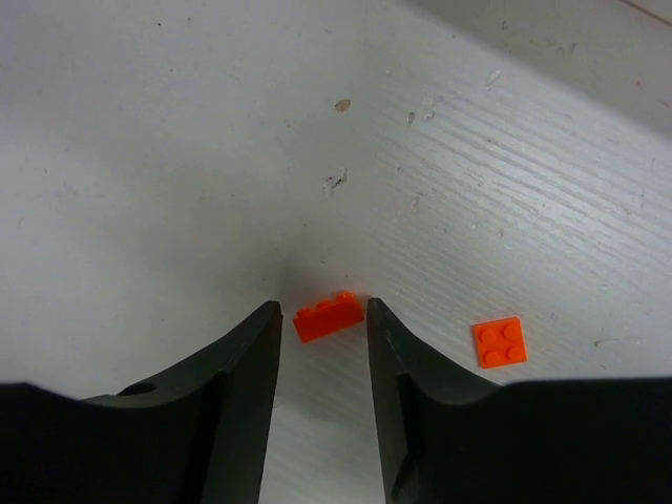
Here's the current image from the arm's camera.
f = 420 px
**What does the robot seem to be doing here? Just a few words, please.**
Picking up or placing a toy brick

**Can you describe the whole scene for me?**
Two dark gripper fingers reach in from the bottom of the view, with a small orange-red toy brick between their tips. Another brick of a similar colour, with four studs on top, lies to the right. The pale surface beneath them is scuffed and marked with small chips and specks.

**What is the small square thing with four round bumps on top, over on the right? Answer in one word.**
Brick

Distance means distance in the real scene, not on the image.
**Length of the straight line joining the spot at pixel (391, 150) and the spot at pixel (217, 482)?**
Estimated: 114 mm.

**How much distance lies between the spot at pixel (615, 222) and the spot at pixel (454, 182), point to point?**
~57 mm

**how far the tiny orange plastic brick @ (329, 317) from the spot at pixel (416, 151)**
Roughly 67 mm in a straight line.

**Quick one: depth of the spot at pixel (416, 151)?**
About 146 mm.

